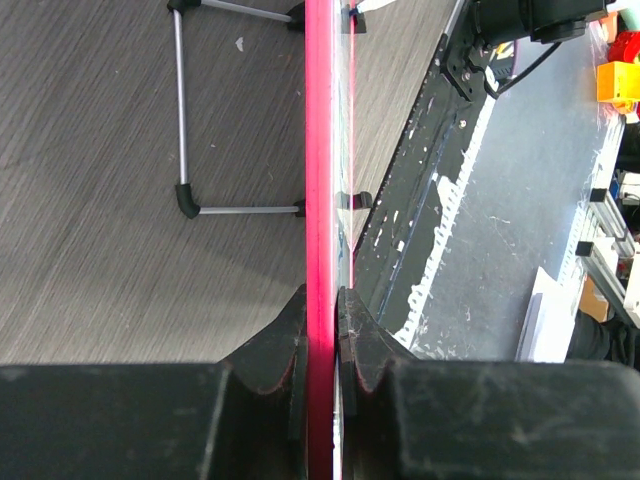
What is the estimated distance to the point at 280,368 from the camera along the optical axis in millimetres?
77

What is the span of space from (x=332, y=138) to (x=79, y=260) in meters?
0.243

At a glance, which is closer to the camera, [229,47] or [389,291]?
[229,47]

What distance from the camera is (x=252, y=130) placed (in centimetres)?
34.8

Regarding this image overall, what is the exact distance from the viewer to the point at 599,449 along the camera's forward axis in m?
0.030

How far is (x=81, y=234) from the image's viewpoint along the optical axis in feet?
0.906

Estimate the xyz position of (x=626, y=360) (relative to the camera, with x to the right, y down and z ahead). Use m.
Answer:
(0.745, 0.293, 1.019)

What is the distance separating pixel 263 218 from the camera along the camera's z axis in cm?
36.1

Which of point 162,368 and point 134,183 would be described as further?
point 134,183

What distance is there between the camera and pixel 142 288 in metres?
0.302

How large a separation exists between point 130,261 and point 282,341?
0.237 m

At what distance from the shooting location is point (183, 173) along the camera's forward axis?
31.4 cm

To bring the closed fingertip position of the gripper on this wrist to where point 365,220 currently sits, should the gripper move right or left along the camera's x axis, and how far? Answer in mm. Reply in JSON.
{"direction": "right", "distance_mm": 45}

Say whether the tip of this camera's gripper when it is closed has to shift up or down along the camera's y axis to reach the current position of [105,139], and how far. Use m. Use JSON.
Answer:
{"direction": "up", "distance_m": 0.084}

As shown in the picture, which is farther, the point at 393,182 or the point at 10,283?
the point at 393,182

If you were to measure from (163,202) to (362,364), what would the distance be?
0.263 metres

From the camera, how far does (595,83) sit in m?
0.790

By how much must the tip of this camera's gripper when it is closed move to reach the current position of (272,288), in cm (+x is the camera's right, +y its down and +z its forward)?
(-4.2, 2.3, 22.1)

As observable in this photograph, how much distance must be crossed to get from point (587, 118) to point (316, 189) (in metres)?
0.871

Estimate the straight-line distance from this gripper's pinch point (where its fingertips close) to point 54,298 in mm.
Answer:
205

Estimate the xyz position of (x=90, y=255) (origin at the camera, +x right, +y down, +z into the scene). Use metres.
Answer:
(-0.148, 0.010, 0.280)

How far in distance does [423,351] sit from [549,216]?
0.364 m

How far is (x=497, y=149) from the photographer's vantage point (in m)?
0.584

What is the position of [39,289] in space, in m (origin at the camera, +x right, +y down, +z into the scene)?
(-0.170, 0.030, 0.264)

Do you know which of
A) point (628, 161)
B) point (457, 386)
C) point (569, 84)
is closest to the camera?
point (457, 386)

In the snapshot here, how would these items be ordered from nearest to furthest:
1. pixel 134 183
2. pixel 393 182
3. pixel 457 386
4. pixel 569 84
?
1. pixel 457 386
2. pixel 134 183
3. pixel 393 182
4. pixel 569 84
